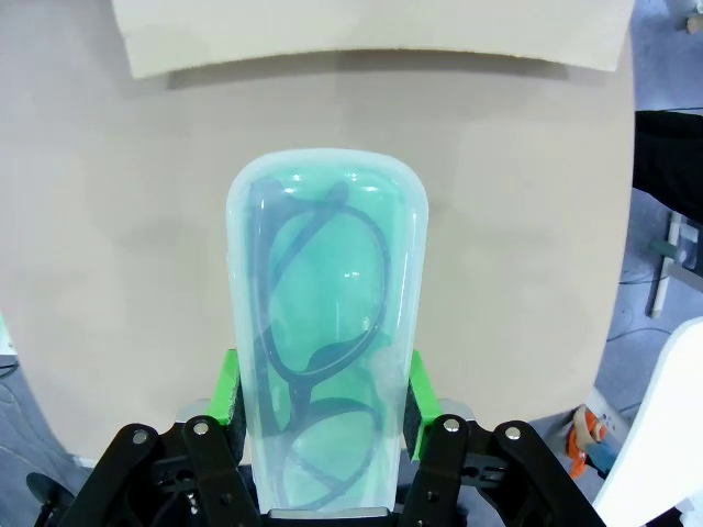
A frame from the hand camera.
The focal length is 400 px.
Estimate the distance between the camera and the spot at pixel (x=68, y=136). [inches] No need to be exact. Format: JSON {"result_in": 9}
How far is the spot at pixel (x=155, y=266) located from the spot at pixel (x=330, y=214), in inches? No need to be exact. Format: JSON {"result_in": 8}
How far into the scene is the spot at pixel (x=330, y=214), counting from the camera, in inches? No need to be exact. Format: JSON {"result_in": 5}
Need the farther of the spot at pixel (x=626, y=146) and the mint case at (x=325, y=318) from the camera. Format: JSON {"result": "spot at pixel (x=626, y=146)"}
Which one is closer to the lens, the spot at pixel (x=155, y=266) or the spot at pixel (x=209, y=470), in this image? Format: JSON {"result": "spot at pixel (x=209, y=470)"}
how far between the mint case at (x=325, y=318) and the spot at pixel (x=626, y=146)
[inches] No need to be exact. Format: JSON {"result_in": 13}
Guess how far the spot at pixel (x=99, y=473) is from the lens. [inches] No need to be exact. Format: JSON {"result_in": 3}
